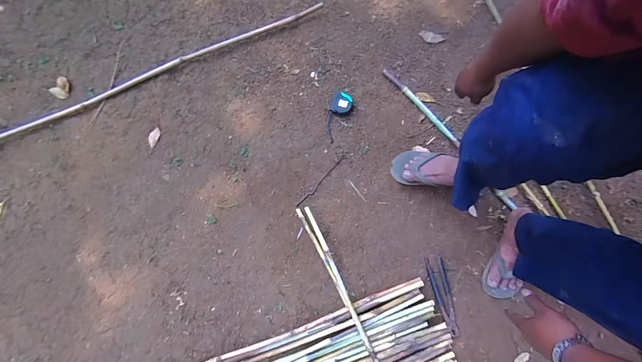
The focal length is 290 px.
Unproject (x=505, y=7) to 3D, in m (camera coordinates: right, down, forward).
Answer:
(0.642, -0.605, 1.025)

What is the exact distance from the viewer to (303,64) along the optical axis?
1.02 metres

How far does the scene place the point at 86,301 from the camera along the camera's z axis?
0.88m

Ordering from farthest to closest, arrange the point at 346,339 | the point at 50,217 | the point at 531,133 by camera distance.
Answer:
the point at 50,217 → the point at 346,339 → the point at 531,133

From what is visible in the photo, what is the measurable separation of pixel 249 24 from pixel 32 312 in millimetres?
1152

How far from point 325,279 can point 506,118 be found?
649mm

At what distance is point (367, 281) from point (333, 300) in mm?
114

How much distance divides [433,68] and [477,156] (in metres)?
0.62

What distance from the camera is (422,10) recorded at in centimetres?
105.5

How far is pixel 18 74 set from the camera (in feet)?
3.48

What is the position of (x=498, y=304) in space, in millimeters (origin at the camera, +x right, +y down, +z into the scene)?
(520, 361, 862)

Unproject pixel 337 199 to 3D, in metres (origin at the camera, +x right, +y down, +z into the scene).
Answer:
(0.051, 0.058, 0.925)

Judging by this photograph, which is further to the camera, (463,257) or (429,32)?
(429,32)

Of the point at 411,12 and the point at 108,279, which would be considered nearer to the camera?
the point at 108,279

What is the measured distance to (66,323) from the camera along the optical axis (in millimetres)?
869

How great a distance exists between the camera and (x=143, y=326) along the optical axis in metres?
0.86

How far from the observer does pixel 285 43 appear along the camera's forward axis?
105.4 centimetres

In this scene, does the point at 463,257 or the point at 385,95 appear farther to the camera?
the point at 385,95

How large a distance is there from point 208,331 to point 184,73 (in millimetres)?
841

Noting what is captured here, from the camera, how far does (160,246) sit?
909 mm

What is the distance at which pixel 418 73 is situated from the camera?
3.290 ft

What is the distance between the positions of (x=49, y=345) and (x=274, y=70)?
3.559 feet

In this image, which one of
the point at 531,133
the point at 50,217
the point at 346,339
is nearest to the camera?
the point at 531,133
